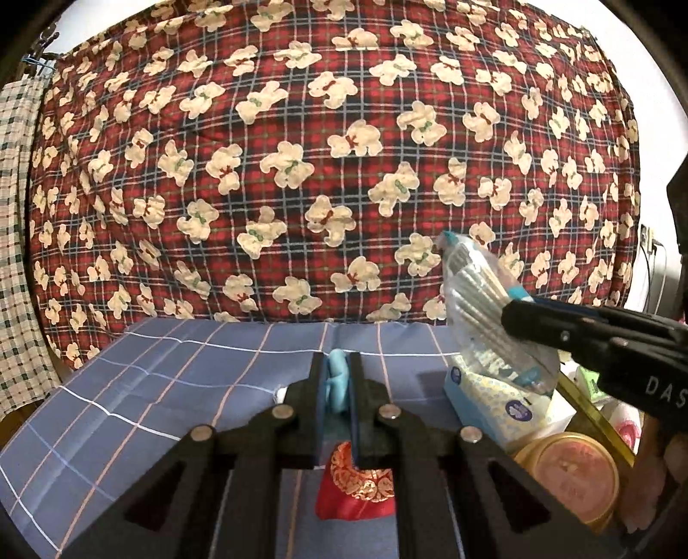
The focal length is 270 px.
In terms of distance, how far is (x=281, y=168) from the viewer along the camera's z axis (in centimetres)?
33.6

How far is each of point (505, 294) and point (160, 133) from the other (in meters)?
0.506

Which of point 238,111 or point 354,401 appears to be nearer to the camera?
point 354,401

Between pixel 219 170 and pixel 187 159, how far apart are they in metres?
0.067

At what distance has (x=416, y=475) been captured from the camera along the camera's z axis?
0.170ft

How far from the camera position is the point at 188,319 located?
1.465 ft

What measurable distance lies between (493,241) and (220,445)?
0.472m

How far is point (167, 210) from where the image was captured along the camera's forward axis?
0.353 m

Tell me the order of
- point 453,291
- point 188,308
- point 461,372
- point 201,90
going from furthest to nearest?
point 188,308 → point 201,90 → point 461,372 → point 453,291

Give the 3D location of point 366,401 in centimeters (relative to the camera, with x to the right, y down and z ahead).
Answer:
(1.0, 3.7, 8.5)

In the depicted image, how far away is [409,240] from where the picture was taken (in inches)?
15.24

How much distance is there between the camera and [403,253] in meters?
0.394

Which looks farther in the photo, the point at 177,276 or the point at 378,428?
the point at 177,276

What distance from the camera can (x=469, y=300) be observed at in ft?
0.444

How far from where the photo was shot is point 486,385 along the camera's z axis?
0.671 feet

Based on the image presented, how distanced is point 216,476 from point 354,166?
0.371 m

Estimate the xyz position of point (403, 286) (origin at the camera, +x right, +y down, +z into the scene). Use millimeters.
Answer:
(109, -12, 419)

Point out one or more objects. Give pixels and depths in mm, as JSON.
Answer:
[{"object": "red embroidered pouch", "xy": [357, 486], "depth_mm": 141}, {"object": "blue checked tablecloth", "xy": [172, 366], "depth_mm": 303}]
